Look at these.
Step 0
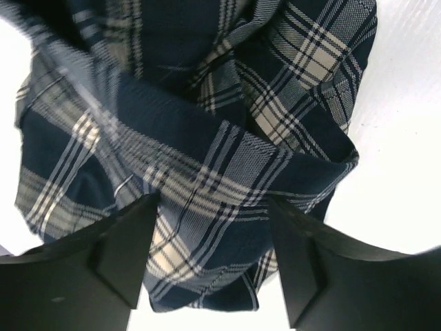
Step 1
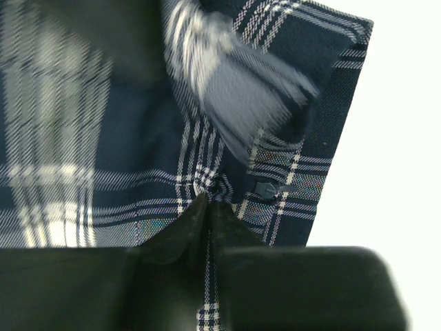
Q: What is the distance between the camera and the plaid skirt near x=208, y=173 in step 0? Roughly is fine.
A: 13 cm
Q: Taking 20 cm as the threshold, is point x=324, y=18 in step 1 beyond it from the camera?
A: No
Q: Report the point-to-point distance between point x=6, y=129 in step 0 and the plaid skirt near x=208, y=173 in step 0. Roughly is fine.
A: 41 cm
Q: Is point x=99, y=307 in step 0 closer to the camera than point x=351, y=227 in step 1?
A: Yes
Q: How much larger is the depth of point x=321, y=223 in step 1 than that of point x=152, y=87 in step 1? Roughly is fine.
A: 2 cm
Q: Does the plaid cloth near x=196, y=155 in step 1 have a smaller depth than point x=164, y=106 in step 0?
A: No
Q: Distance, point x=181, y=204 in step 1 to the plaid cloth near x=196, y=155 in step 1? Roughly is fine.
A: 3 cm
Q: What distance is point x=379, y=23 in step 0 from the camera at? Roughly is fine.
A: 18 cm
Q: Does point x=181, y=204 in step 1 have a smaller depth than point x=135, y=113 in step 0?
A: No
